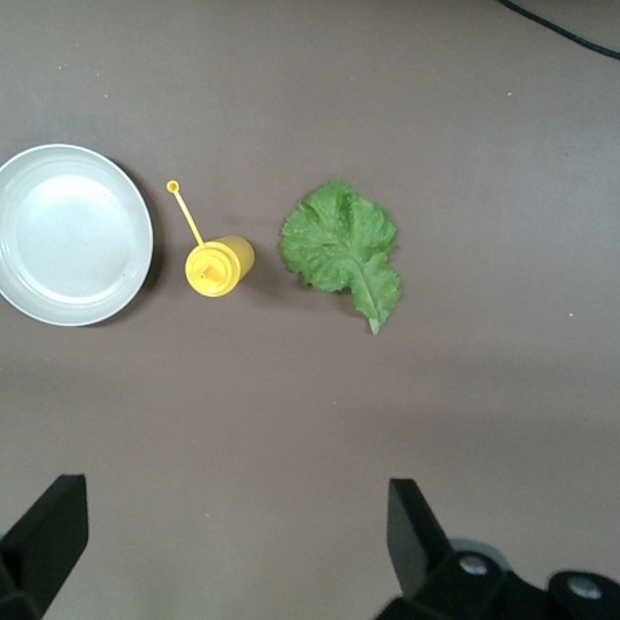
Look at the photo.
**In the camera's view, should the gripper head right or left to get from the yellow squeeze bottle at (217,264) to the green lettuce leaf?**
right

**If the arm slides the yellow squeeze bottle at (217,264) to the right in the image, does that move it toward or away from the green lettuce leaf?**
toward

